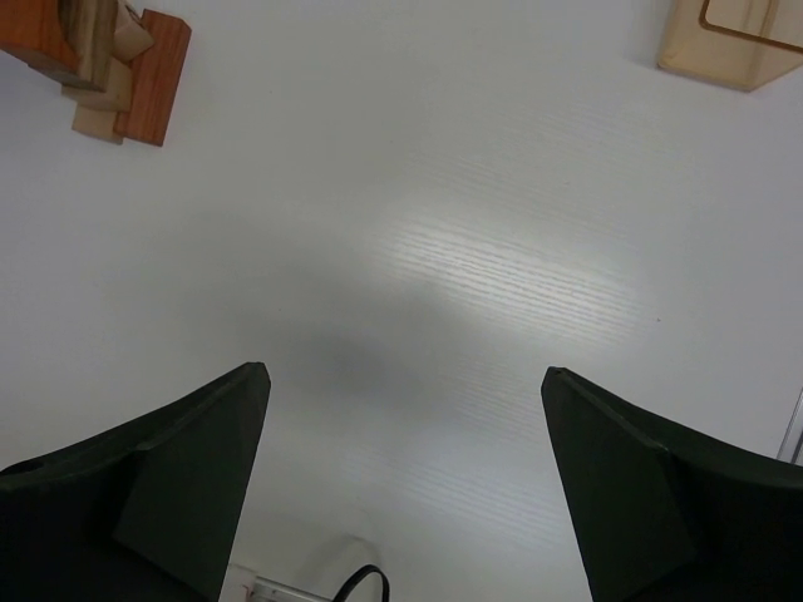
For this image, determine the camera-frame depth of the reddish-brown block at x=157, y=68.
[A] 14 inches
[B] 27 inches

[A] 14 inches

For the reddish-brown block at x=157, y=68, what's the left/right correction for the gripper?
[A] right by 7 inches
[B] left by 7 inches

[B] left by 7 inches

